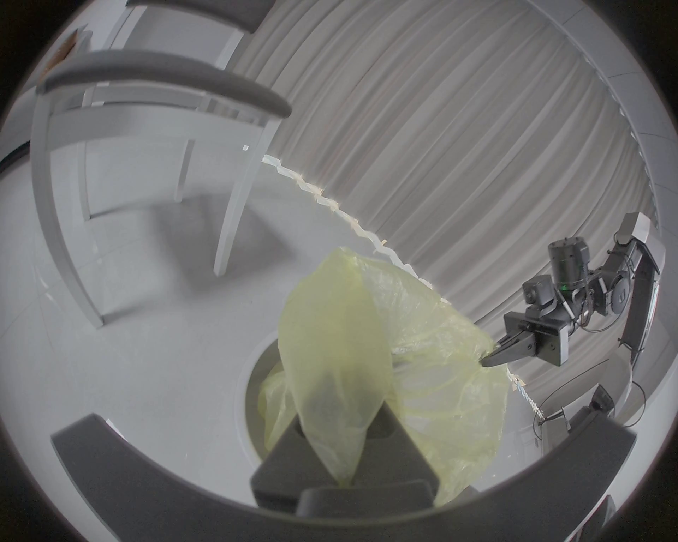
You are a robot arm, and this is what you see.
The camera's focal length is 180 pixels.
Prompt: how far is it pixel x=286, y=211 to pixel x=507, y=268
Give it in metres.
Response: Best guess: 1.55m.

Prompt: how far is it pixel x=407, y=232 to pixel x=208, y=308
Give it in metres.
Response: Best guess: 1.23m.

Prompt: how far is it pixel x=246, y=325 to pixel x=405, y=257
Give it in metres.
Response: Best guess: 1.17m.

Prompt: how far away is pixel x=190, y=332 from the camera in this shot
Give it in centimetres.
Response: It's 32cm away.

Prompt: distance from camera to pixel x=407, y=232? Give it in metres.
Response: I'd estimate 1.24m.

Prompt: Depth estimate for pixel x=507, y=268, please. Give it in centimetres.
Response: About 106cm.

